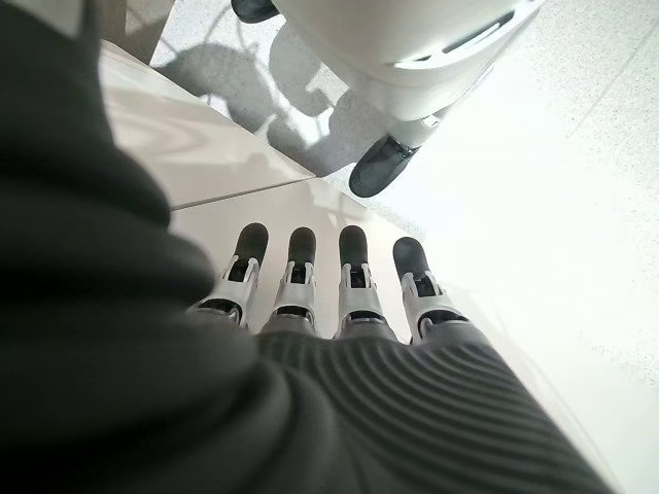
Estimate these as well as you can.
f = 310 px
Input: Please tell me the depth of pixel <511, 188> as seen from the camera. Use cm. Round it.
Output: 51 cm
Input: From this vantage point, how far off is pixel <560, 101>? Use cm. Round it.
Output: 47 cm
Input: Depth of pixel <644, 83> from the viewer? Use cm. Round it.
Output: 44 cm
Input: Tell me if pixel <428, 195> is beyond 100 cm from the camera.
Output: no
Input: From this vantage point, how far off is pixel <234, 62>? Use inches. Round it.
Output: 22 in
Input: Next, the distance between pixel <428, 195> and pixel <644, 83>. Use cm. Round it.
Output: 34 cm
